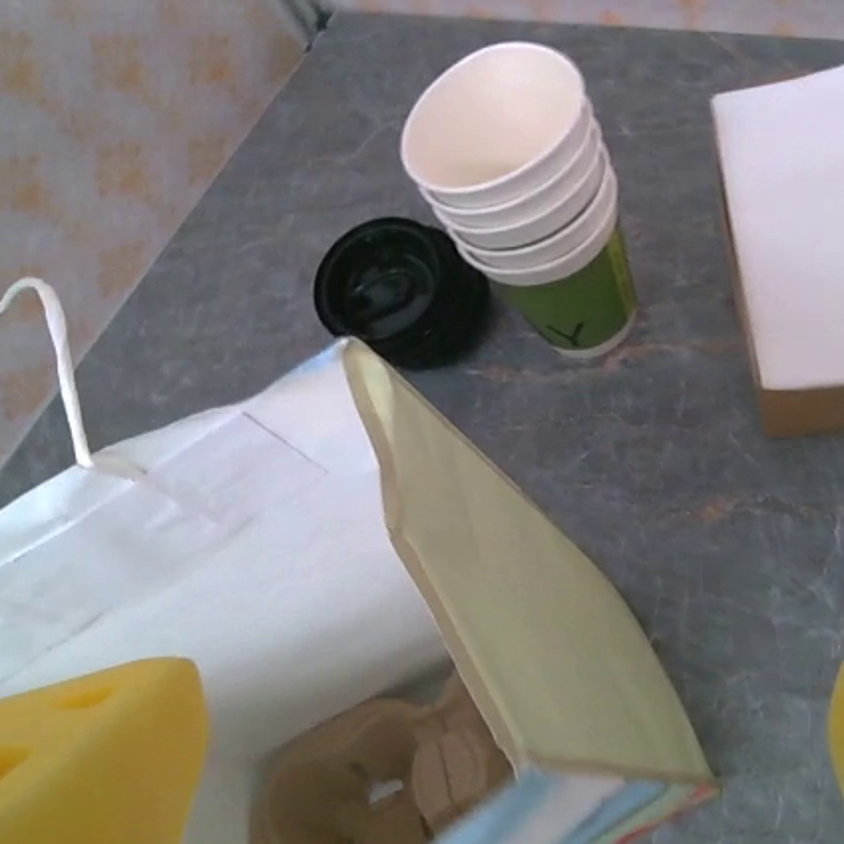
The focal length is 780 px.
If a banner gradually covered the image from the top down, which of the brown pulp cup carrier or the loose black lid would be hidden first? the loose black lid
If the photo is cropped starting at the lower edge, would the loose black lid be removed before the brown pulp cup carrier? no
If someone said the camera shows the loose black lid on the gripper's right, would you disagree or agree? disagree
